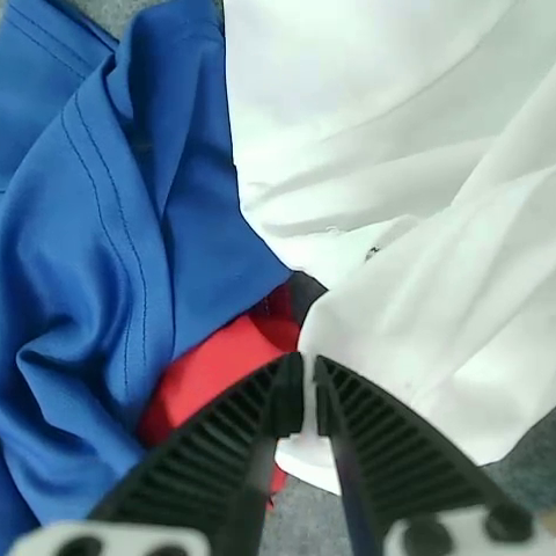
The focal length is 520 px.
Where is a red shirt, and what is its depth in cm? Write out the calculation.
Location: (204, 372)
Opposite edges: (140, 420), (291, 315)
Apparent size = √((291 − 140)² + (420 − 315)²) = 184 px
Physical size ≈ 7.0 cm
Distance = focal length × physical size / apparent size = 520 × 7.0 / 184 = 19.8 cm
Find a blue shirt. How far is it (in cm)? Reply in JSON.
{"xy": [82, 233], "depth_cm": 18.2}
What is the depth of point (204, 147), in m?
0.194
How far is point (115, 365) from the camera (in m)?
0.193
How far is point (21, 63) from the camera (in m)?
0.211
